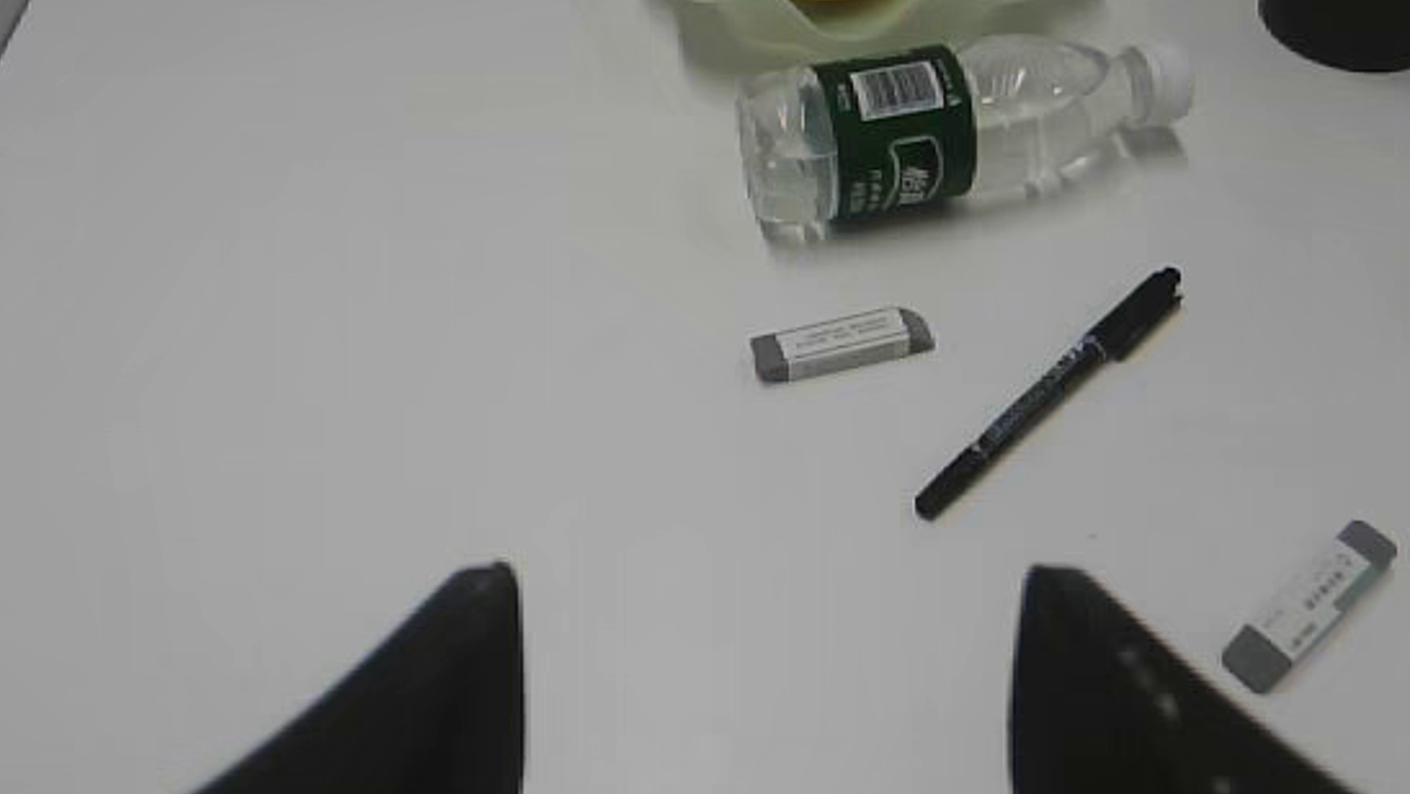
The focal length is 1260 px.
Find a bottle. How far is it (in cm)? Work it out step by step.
Location: (864, 137)
Edge pixels: (744, 151), (1189, 91)
Size in the image = √((1189 − 744)² + (151 − 91)²) = 449 px
True size ≈ 17.3 cm
Distance from the camera = focal length × true size / size in the image = 1260 × 17.3 / 449 = 48.5 cm
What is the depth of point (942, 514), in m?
0.408
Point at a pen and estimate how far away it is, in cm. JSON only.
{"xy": [1114, 336], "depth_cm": 44.4}
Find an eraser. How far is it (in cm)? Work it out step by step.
Location: (857, 338)
Edge pixels: (757, 361), (925, 325)
Size in the image = √((925 − 757)² + (361 − 325)²) = 172 px
True size ≈ 6.4 cm
Distance from the camera = focal length × true size / size in the image = 1260 × 6.4 / 172 = 46.9 cm
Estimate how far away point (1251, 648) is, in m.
0.370
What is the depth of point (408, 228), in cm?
50.0
